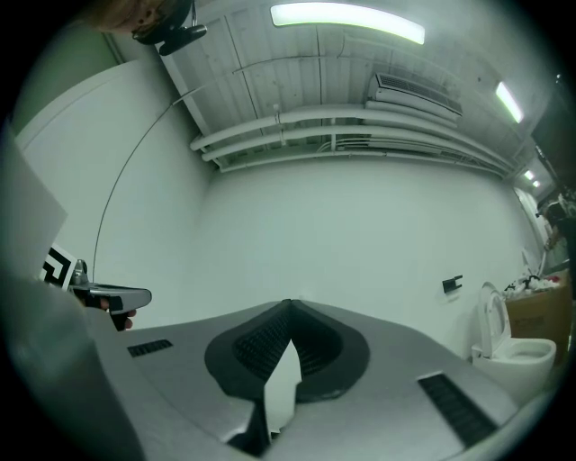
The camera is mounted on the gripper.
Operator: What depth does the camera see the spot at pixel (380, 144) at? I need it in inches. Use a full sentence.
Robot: The spot at pixel (380, 144) has a depth from the camera of 54.0 inches.
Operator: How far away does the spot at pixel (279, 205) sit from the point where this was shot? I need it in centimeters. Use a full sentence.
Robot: From where the picture was taken, the spot at pixel (279, 205) is about 128.3 centimeters away.
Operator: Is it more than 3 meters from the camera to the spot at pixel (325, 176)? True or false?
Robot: false
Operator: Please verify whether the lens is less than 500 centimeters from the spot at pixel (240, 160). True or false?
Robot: true
